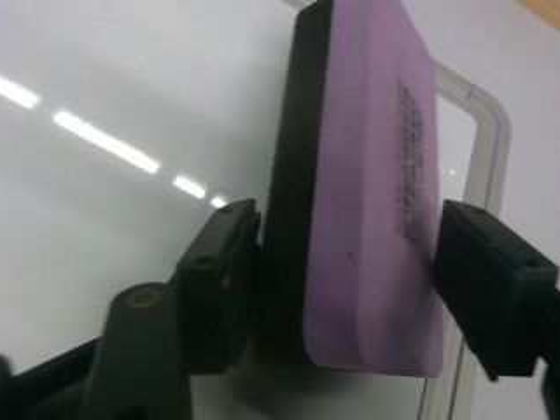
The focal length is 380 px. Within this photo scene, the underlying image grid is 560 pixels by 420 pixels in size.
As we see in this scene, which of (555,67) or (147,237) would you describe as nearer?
(147,237)

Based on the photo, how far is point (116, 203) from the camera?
117mm

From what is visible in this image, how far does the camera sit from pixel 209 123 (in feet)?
0.437

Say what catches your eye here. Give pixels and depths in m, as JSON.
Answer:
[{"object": "whiteboard", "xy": [70, 175], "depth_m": 0.116}, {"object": "eraser", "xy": [377, 175], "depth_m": 0.080}]

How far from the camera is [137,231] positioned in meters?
0.116

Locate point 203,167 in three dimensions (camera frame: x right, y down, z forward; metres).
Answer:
(-0.025, -0.014, 0.128)

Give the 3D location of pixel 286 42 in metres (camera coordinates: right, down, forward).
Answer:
(0.003, -0.068, 0.154)

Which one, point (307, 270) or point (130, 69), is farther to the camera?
point (130, 69)

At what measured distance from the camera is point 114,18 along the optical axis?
13.6 centimetres

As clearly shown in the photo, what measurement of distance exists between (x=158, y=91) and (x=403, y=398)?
0.130 meters

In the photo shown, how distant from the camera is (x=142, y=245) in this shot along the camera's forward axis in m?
0.115

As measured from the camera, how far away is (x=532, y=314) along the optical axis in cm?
6.3

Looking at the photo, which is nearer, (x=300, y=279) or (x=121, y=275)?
(x=300, y=279)

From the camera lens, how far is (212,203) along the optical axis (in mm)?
125

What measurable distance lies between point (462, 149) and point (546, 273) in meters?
0.115

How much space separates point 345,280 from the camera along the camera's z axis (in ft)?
0.238

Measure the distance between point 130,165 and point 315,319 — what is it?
0.080 metres

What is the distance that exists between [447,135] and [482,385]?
102 mm
